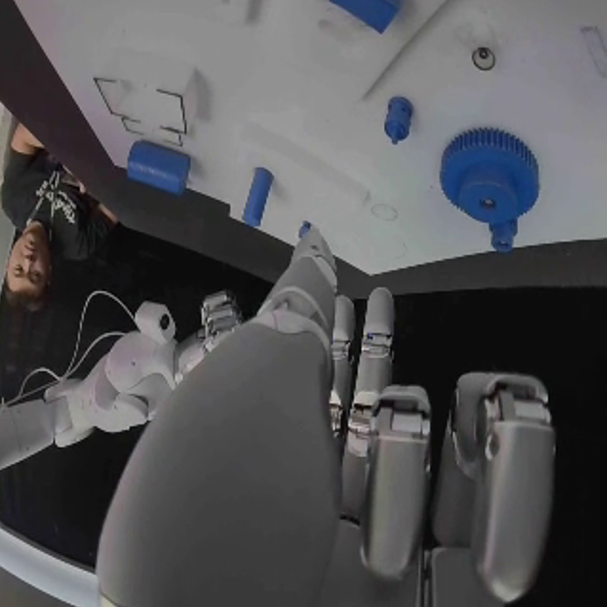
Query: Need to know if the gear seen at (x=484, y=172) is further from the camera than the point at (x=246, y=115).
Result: Nope.
